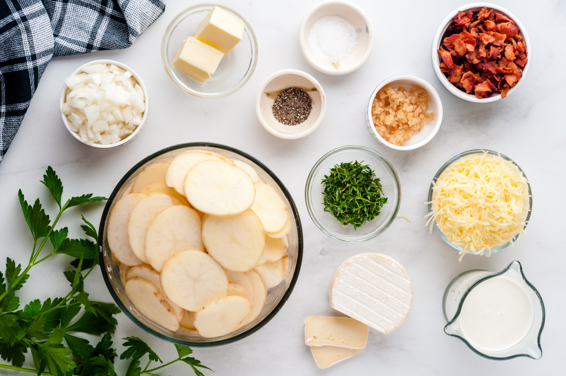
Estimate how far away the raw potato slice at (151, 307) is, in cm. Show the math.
Edges: (128, 279), (177, 329)
Real size ≈ 6.4 cm
Size in the image = √((177 - 128)² + (329 - 279)²) = 70 px
Focal length ≈ 720 px
Depth = focal length · real size / size in the image = 720 · 6.4 / 70 = 65.8 cm
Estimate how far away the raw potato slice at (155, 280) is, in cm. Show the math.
Edges: (126, 270), (185, 311)
Real size ≈ 6.6 cm
Size in the image = √((185 - 126)² + (311 - 270)²) = 72 px
Depth = focal length · real size / size in the image = 720 · 6.6 / 72 = 66.0 cm
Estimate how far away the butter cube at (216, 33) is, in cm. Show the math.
Edges: (202, 20), (239, 41)
Real size ≈ 4.5 cm
Size in the image = √((239 - 202)² + (41 - 20)²) = 43 px
Depth = focal length · real size / size in the image = 720 · 4.5 / 43 = 75.3 cm
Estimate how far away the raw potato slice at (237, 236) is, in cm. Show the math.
Edges: (201, 237), (265, 237)
Real size ≈ 5.8 cm
Size in the image = 265 - 201 = 64 px
Depth = focal length · real size / size in the image = 720 · 5.8 / 64 = 65.2 cm
